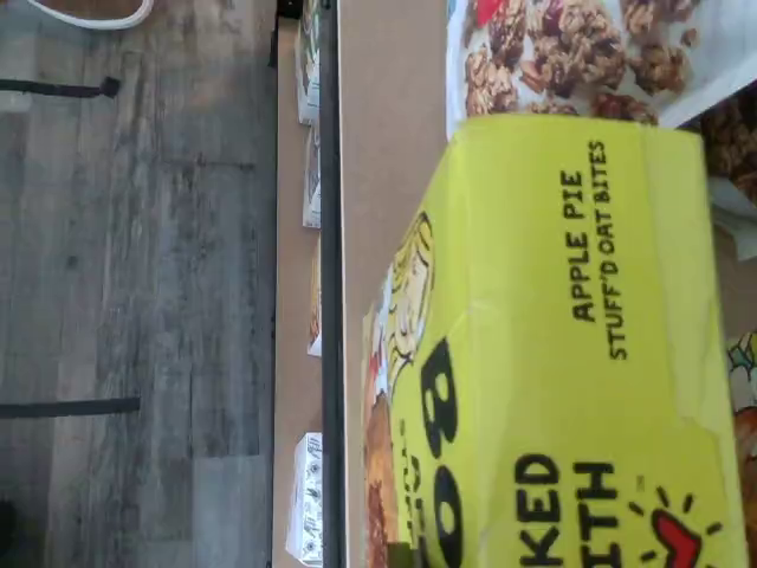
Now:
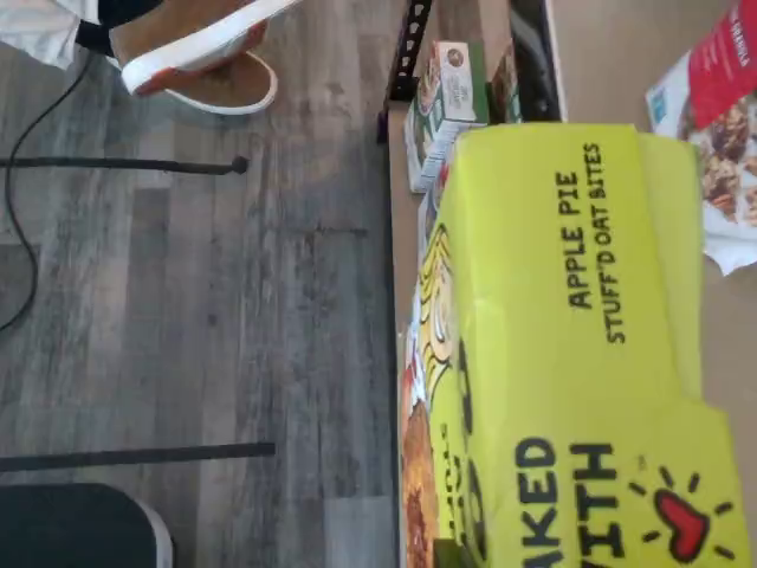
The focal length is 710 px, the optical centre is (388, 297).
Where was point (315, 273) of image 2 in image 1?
[193, 212]
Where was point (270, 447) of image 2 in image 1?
[134, 403]
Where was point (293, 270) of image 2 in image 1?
[168, 207]
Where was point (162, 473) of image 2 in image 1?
[10, 431]
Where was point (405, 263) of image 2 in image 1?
[289, 202]
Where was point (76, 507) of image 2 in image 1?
out of view
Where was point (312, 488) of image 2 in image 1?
[180, 447]
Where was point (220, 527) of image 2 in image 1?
[75, 489]
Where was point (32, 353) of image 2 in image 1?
out of view
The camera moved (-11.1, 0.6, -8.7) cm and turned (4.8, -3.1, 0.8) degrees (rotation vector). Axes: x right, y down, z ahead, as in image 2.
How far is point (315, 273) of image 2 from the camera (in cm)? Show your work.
Match in image 1: (193, 212)
Lens distortion: small
Without the rotation = (193, 212) rotated by (-4.8, 3.1, -0.8) degrees = (234, 275)
Parallax in x = 234 − 315 = -81 px
Pixels from centre = 234 − 388 = -154 px
Depth = (focal length × move right − pixels from centre × move ahead) ÷ parallax = (710 × (-11.1) − (-154) × (-8.7)) ÷ (-81) = (-7881 − 1339.8) ÷ (-81) = -9220.8 ÷ (-81) = 113.8 cm
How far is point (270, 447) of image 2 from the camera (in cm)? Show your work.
Match in image 1: (134, 403)
Lens distortion: small
Without the rotation = (134, 403) rotated by (-4.8, 3.1, -0.8) degrees = (175, 466)
Parallax in x = 175 − 270 = -95 px
Pixels from centre = 175 − 388 = -213 px
Depth = (focal length × move right − pixels from centre × move ahead) ÷ parallax = (710 × (-11.1) − (-213) × (-8.7)) ÷ (-95) = (-7881 − 1853.1) ÷ (-95) = -9734.1 ÷ (-95) = 102.5 cm
